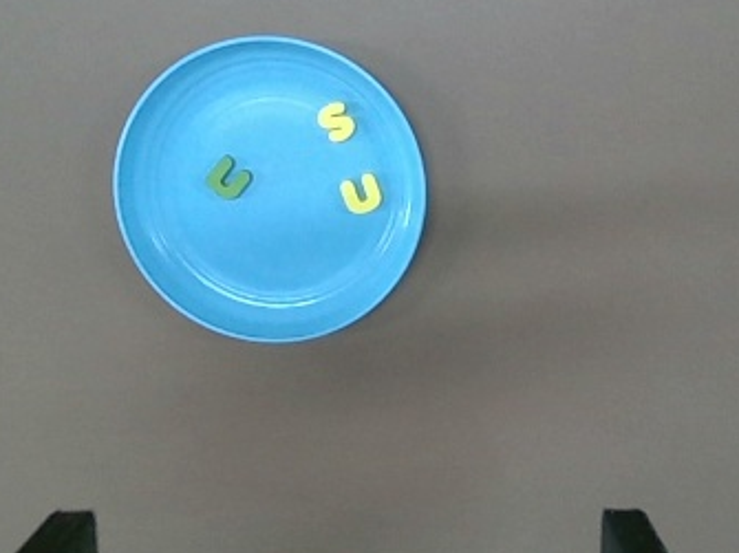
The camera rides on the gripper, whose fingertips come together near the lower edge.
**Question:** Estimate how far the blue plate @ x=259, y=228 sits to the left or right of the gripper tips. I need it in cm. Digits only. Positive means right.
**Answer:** -8.7

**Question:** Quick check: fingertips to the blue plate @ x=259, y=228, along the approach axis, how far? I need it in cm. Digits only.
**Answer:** 40.0

